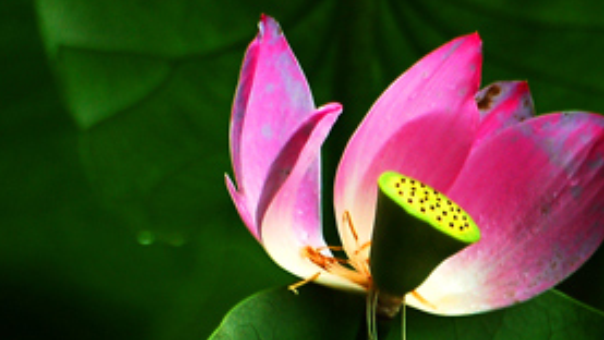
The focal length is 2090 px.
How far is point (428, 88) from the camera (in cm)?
82.0
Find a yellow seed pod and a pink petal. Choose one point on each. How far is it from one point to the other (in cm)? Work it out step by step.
Yellow seed pod: pixel (413, 234), depth ≈ 77.3 cm
Pink petal: pixel (413, 131), depth ≈ 81.6 cm
Gap in the image plane ≈ 4.0 cm
Depth gap = 81.6 - 77.3 = 4.3 cm
Distance = sqrt(gap in the image plane^2 + depth gap^2) = sqrt(4.0^2 + 4.3^2) = 5.9 cm
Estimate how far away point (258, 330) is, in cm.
85.7
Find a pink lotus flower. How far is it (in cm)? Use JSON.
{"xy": [426, 184], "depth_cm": 81.9}
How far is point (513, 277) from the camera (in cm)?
82.9
